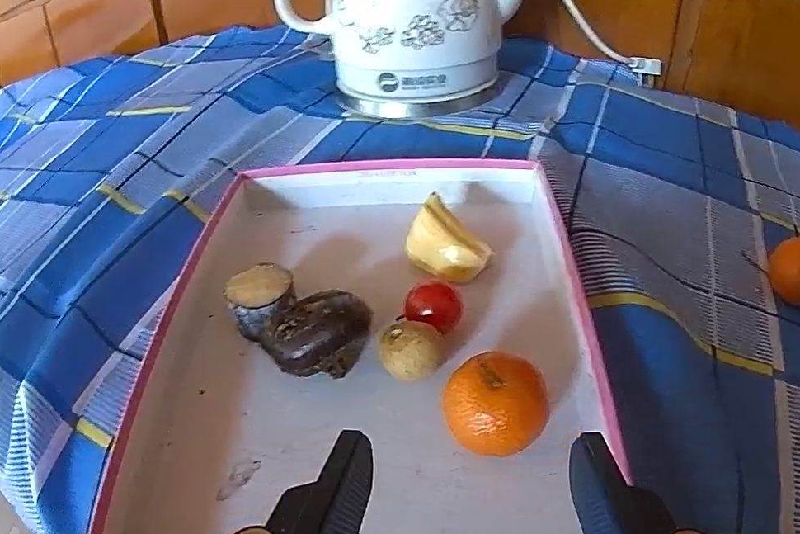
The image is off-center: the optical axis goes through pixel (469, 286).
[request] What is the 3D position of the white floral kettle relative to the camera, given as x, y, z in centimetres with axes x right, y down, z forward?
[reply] (-3.7, -23.2, 33.9)
